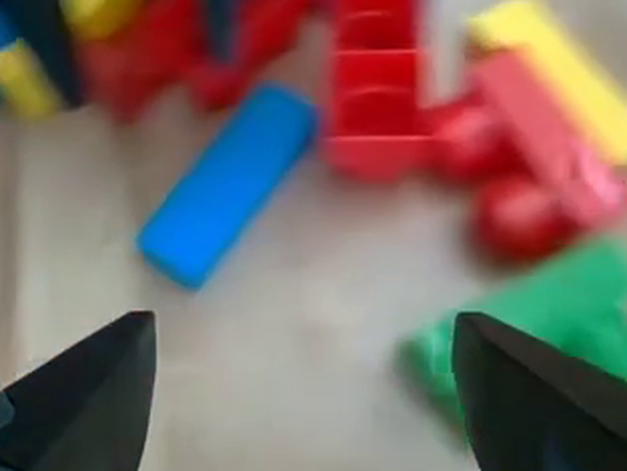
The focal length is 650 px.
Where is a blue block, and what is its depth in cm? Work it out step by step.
Position in the image: (221, 193)
Opposite edges: (162, 269), (294, 97)
Size in the image = sqrt((294 - 162)^2 + (269 - 97)^2) = 217 px
Real size ≈ 7.6 cm
Depth = focal length * real size / size in the image = 650 * 7.6 / 217 = 22.8 cm
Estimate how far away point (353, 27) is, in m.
0.219
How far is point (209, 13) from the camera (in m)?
0.159
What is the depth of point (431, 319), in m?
0.213
